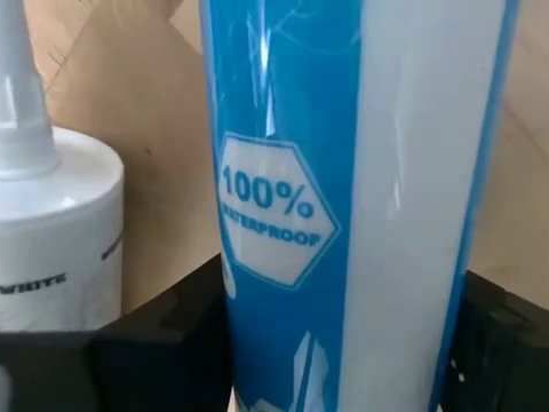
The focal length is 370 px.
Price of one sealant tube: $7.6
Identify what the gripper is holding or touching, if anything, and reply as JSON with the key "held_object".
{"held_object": "blue and white tube"}
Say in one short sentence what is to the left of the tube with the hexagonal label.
A white cartridge with a nozzle is to its left.
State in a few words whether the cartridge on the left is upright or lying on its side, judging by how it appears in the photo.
Upright in the view
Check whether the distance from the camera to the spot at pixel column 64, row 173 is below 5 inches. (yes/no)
Yes.
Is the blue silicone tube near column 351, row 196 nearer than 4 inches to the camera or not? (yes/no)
Yes.
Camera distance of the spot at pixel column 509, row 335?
2.3 inches.
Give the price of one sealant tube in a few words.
$7.6 per tube
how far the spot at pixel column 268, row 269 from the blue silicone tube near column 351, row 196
0.8 inches.
